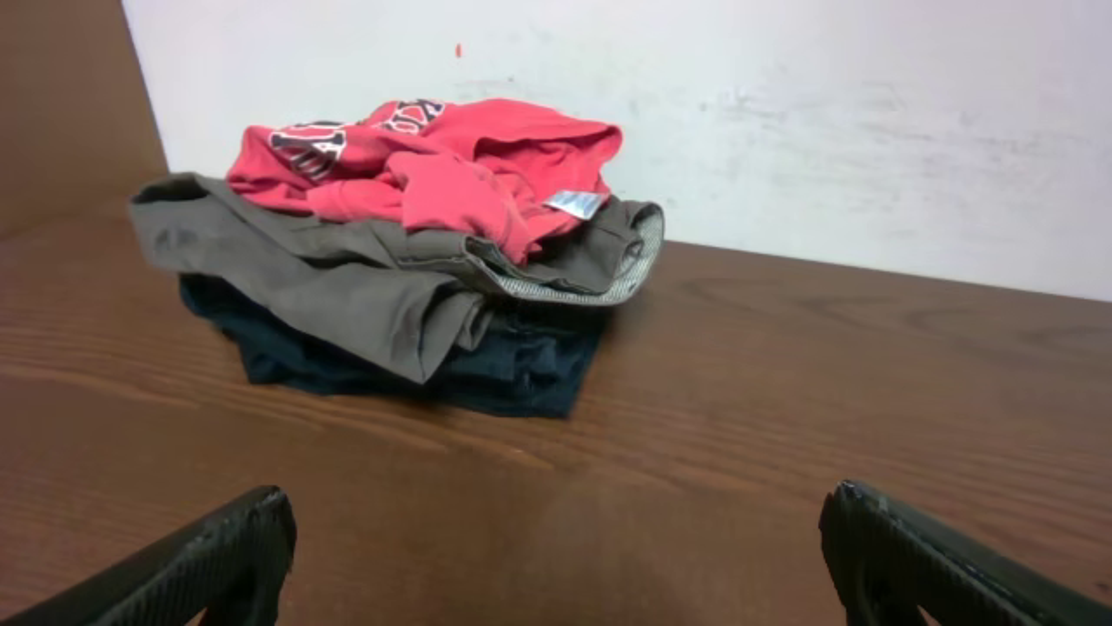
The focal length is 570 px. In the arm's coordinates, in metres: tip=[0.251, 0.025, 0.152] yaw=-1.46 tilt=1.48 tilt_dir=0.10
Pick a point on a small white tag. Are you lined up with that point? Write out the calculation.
Small white tag: at (577, 202)
Where the gripper would land if it went straight down: below the image
Error right in the image ≈ 0.016 m
Error up in the image ≈ 0.300 m
Image right, in the arm's axes = (cos(yaw), sin(yaw)) = (cos(-1.46), sin(-1.46)) = (0.111, -0.994)
Image up, in the arm's axes = (-sin(yaw), cos(yaw)) = (0.994, 0.111)
Move = error right * image right + error up * image up = 0.016 * (0.111, -0.994) + 0.300 * (0.994, 0.111) = (0.300, 0.017) m
Goal = tip + move = (0.251, 0.025) + (0.300, 0.017) = (0.551, 0.042) m
Length of the move = sqrt(0.300^2 + 0.017^2) = 0.300 m
Lined up (within 0.02 m)? 0.300 >= 0.02, so no
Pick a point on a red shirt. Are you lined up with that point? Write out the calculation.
Red shirt: at (438, 166)
Where the gripper would land if it went straight down: below the image
Error right in the image ≈ -0.060 m
Error up in the image ≈ 0.217 m
Image right, in the arm's axes = (cos(yaw), sin(yaw)) = (cos(-1.46), sin(-1.46)) = (0.111, -0.994)
Image up, in the arm's axes = (-sin(yaw), cos(yaw)) = (0.994, 0.111)
Move = error right * image right + error up * image up = -0.060 * (0.111, -0.994) + 0.217 * (0.994, 0.111) = (0.209, 0.084) m
Goal = tip + move = (0.251, 0.025) + (0.209, 0.084) = (0.460, 0.109) m
Length of the move = sqrt(0.209^2 + 0.084^2) = 0.225 m
Lined up (within 0.02 m)? 0.225 >= 0.02, so no
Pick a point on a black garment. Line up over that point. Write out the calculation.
Black garment: at (515, 379)
Where the gripper would land if it went straight down: below the image
Error right in the image ≈ -0.012 m
Error up in the image ≈ 0.199 m
Image right, in the arm's axes = (cos(yaw), sin(yaw)) = (cos(-1.46), sin(-1.46)) = (0.111, -0.994)
Image up, in the arm's axes = (-sin(yaw), cos(yaw)) = (0.994, 0.111)
Move = error right * image right + error up * image up = -0.012 * (0.111, -0.994) + 0.199 * (0.994, 0.111) = (0.196, 0.034) m
Goal = tip + move = (0.251, 0.025) + (0.196, 0.034) = (0.447, 0.059) m
Length of the move = sqrt(0.196^2 + 0.034^2) = 0.199 m
Lined up before moving (within 0.02 m)? 0.199 >= 0.02, so no
